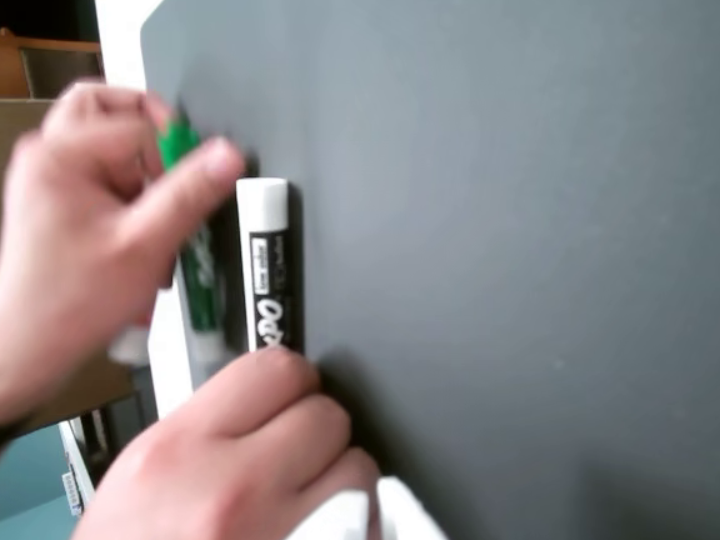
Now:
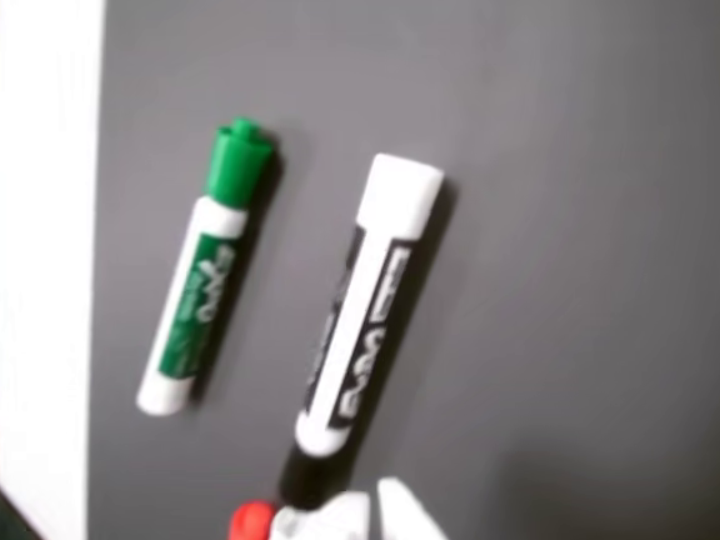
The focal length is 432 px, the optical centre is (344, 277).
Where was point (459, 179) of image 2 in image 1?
[299, 182]
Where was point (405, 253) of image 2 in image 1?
[262, 241]
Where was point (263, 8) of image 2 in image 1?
[209, 102]
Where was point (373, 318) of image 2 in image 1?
[257, 291]
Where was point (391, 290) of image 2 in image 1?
[263, 269]
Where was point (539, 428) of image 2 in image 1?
[371, 359]
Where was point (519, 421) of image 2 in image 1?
[361, 357]
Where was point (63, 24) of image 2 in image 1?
hidden
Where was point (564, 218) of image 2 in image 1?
[345, 193]
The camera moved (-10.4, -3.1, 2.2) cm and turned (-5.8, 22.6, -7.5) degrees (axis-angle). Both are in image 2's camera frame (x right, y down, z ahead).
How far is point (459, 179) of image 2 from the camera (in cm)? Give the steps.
Match in image 1: (299, 182)
Lens distortion: small
Corrected for the turn = (299, 182) rotated by (5.8, -22.6, 7.5) degrees = (124, 101)
Shift in x = 124 − 459 = -335 px
Pixels from centre = 124 − 344 = -220 px
Depth = (focal length × move right − pixels from centre × move ahead) / shift = (432 × (-10.4) − (-220) × 2.2) / (-335) = (-4492.8 − (-484)) / (-335) = -4008.8 / (-335) = 12.0 cm
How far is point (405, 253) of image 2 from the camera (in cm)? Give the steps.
Match in image 1: (262, 241)
Lens distortion: small
Corrected for the turn = (262, 241) rotated by (5.8, -22.6, 7.5) degrees = (67, 160)
Shift in x = 67 − 405 = -338 px
Pixels from centre = 67 − 344 = -277 px
Depth = (focal length × move right − pixels from centre × move ahead) / shift = (432 × (-10.4) − (-277) × 2.2) / (-338) = (-4492.8 − (-609.4)) / (-338) = -3883.4 / (-338) = 11.5 cm
